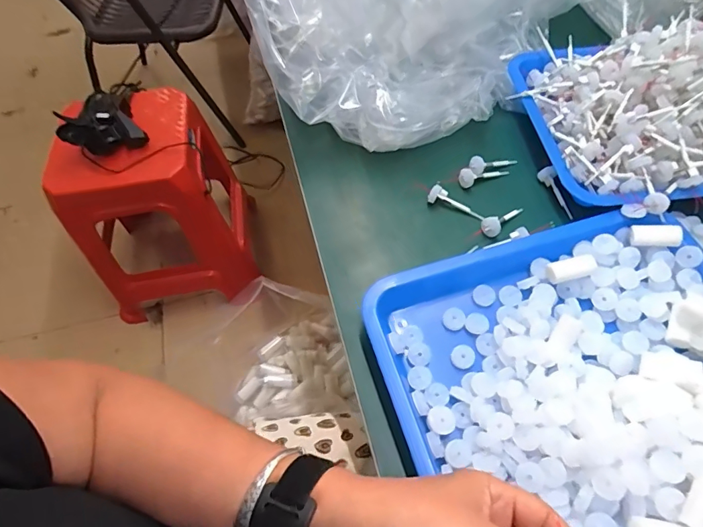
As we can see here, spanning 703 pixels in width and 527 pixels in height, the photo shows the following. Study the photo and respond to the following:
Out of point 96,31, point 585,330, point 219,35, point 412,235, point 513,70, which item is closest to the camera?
point 585,330

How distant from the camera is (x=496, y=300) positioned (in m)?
0.43

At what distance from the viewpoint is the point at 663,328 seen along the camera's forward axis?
405 millimetres

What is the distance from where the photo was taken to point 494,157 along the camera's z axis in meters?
0.52

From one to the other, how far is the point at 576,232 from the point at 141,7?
4.207ft

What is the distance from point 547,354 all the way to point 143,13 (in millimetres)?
1366

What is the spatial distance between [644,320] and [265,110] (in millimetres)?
1463

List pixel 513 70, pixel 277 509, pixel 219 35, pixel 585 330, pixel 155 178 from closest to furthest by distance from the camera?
1. pixel 277 509
2. pixel 585 330
3. pixel 513 70
4. pixel 155 178
5. pixel 219 35

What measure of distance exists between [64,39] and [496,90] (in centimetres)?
226.0

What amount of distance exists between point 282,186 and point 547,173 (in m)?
1.16

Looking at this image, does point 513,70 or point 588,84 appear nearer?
point 588,84

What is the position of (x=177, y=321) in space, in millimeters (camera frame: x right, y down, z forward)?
(-481, 160, 1240)

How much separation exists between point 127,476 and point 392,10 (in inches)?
22.82

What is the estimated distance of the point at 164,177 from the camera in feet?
3.05

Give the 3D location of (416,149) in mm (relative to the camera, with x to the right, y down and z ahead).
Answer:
(79, -137, 540)

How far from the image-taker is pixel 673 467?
1.039 feet

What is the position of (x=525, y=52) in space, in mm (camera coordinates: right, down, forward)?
(229, -277, 590)

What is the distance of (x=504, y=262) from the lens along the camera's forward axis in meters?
0.44

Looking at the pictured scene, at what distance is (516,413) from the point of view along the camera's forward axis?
0.36 meters

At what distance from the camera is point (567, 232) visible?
1.451 feet

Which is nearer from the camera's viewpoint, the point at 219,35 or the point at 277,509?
the point at 277,509

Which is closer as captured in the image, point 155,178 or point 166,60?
point 155,178

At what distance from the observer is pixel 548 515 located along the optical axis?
259 millimetres
